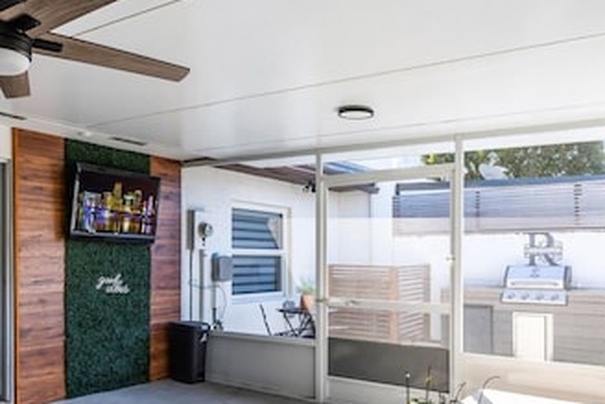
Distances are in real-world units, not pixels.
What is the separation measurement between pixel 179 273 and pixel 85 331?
1.41 meters

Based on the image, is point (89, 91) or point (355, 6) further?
point (89, 91)

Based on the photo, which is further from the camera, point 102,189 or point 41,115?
point 102,189

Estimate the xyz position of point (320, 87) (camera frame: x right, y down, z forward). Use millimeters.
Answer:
(98, -718, 3931)

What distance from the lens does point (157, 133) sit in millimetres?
5384

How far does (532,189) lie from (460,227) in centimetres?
117

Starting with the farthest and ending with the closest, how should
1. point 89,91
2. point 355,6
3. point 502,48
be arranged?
1. point 89,91
2. point 502,48
3. point 355,6

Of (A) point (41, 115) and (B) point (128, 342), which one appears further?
(B) point (128, 342)

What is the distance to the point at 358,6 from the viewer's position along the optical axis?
271cm

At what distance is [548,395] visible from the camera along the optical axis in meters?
4.58

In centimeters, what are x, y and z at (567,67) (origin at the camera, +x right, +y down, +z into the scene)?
(144, -73, 353)

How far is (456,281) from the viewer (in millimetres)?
5101

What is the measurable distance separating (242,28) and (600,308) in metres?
3.91

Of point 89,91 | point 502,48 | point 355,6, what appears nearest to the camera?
point 355,6

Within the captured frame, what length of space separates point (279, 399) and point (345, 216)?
74.2 inches

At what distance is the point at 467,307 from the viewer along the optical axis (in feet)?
17.2

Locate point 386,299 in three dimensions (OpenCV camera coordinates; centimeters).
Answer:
(75, 90, 547)

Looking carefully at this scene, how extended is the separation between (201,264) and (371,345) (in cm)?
229

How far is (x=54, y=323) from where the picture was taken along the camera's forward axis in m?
5.30

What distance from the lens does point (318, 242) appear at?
232 inches

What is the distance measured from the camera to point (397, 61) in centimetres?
343

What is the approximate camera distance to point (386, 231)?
5.54 m

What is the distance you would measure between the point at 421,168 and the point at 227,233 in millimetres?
2558
